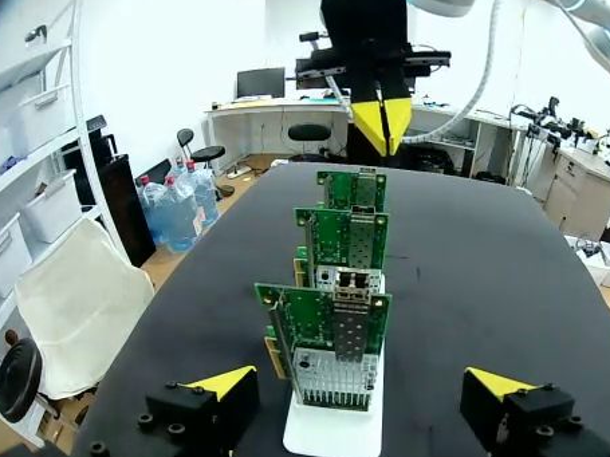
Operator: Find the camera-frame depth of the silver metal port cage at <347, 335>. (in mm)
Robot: 121 millimeters
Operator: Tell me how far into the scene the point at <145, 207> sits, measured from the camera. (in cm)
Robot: 172.9 centimeters
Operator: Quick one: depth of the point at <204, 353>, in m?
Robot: 0.268 meters
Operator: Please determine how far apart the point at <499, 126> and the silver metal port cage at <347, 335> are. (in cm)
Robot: 294.0 centimeters
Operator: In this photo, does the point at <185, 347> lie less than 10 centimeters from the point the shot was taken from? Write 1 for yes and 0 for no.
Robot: 0
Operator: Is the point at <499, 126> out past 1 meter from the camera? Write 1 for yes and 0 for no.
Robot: 1
